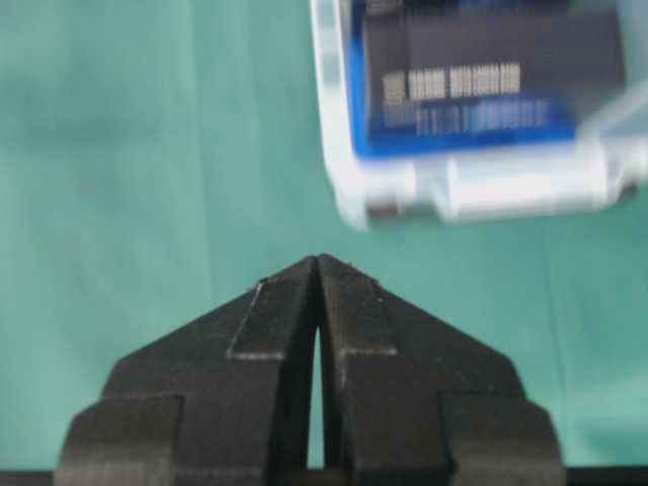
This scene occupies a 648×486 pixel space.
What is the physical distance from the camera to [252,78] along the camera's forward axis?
0.488 m

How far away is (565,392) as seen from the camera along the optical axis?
46.0 cm

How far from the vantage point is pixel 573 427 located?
459mm

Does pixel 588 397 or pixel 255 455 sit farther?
pixel 588 397

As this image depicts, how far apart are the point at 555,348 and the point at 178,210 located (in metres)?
0.288

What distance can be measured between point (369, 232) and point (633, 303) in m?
0.191

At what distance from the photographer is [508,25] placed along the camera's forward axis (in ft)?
1.183

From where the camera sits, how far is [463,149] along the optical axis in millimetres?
428

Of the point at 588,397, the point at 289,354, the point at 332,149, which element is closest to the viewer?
the point at 289,354

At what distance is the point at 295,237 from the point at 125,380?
39.5cm

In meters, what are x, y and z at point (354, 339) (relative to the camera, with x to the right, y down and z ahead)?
(0.005, 0.013, 0.099)

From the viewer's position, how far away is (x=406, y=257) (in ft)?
1.553

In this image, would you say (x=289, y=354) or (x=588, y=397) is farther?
(x=588, y=397)

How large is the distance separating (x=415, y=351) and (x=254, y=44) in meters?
0.436

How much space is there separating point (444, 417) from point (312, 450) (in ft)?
1.339

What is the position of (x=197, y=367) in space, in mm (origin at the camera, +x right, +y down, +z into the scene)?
(-16, 16, 89)

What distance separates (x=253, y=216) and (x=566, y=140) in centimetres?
22.0

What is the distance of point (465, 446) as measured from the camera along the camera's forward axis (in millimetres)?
78

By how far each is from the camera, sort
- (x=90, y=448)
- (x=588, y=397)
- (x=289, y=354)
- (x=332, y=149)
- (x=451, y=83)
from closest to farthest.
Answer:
(x=90, y=448) → (x=289, y=354) → (x=332, y=149) → (x=451, y=83) → (x=588, y=397)

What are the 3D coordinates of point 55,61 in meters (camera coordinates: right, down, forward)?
(-0.200, -0.144, 0.497)

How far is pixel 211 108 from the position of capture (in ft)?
1.603

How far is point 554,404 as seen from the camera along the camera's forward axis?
1.511 feet

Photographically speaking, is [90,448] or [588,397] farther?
[588,397]
